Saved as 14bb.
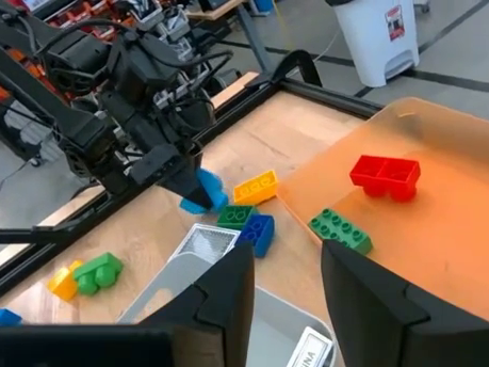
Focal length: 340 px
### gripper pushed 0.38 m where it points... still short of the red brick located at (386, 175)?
No.

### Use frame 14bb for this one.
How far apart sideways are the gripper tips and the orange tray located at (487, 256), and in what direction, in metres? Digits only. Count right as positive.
0.185

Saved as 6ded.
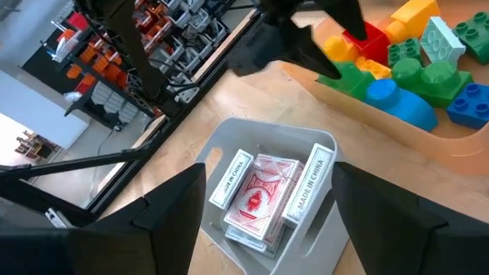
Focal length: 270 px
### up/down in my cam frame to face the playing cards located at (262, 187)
down

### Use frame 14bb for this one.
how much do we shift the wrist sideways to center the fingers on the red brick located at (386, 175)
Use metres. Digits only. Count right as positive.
0.128

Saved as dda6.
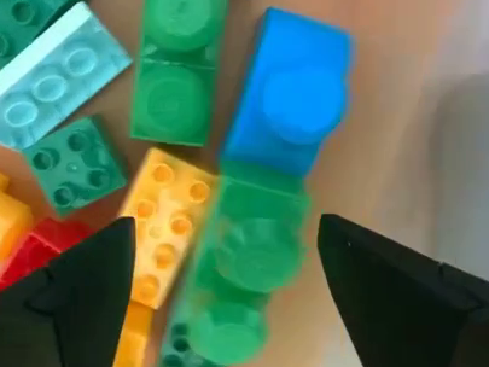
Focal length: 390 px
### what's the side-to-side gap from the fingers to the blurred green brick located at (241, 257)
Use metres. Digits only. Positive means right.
0.006

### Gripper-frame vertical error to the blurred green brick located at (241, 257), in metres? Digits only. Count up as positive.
-0.014

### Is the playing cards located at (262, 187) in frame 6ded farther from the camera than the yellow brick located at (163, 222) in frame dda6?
Yes.

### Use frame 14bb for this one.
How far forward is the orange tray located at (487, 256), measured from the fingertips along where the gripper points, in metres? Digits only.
0.153

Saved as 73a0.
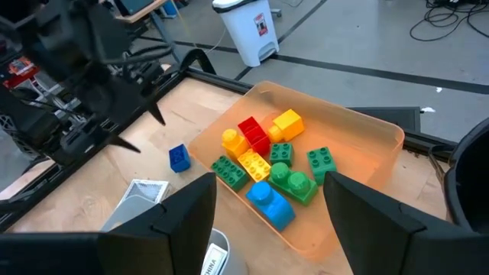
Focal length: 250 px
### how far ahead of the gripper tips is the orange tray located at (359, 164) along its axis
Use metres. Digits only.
0.212

